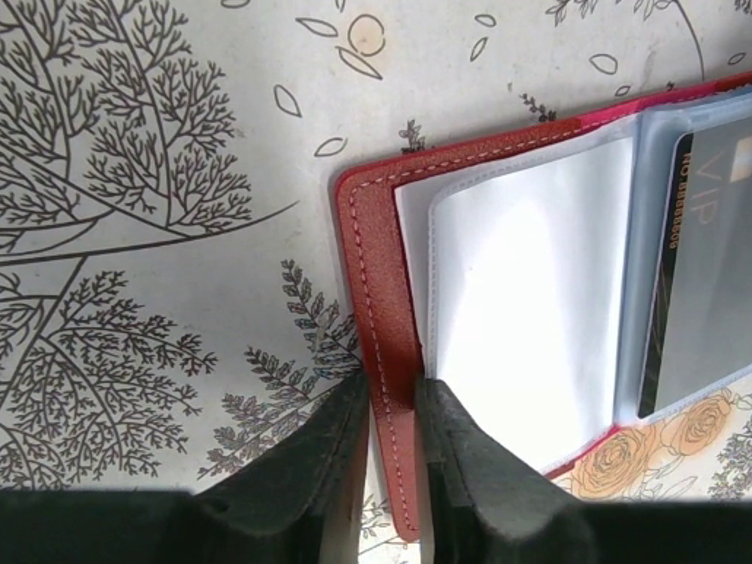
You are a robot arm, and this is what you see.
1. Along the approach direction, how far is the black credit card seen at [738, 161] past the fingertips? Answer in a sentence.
In the pointing direction, the distance still to close between the jaws and the black credit card seen at [738, 161] is 2.0 inches.
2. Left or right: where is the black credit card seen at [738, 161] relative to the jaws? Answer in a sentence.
The side of the gripper that the black credit card seen at [738, 161] is on is the right.
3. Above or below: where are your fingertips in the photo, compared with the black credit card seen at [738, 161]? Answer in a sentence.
In the photo, the fingertips are below the black credit card seen at [738, 161].
